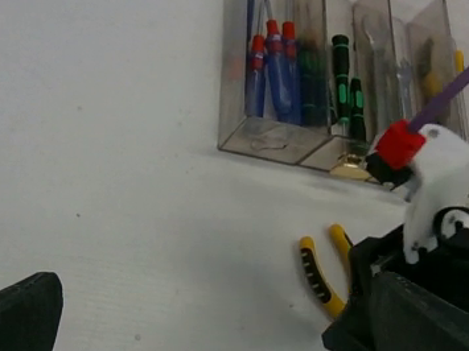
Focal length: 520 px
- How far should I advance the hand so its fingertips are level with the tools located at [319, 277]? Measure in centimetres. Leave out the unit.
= 16.4
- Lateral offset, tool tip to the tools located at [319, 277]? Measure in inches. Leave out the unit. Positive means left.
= -3.1
